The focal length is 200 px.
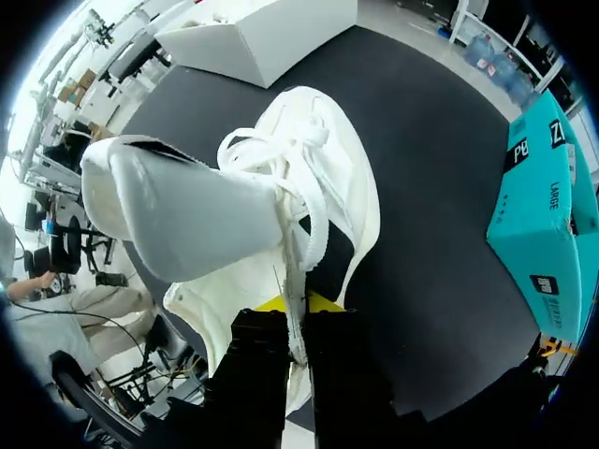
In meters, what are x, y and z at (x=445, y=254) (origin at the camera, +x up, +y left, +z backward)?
(-0.043, -0.183, -0.199)

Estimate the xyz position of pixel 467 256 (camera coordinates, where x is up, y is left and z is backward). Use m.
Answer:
(-0.048, -0.222, -0.192)

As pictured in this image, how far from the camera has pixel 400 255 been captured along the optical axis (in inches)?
8.25

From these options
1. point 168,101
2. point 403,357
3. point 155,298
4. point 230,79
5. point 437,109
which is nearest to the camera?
point 403,357

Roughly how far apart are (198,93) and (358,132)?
327mm

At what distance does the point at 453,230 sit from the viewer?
200 millimetres

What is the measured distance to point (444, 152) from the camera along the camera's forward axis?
214 mm

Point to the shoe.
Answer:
[318,196]

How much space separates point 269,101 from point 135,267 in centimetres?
38.6

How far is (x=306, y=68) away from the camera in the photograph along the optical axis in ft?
0.879

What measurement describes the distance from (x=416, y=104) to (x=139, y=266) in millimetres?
549

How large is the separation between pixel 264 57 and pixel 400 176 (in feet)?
0.836

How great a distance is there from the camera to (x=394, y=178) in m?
0.222

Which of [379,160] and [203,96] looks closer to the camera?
[379,160]

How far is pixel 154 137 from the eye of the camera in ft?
1.013

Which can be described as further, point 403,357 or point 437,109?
point 437,109

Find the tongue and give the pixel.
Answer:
[179, 215]

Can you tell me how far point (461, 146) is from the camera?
21.0 cm

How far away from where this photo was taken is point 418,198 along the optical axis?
0.702 ft
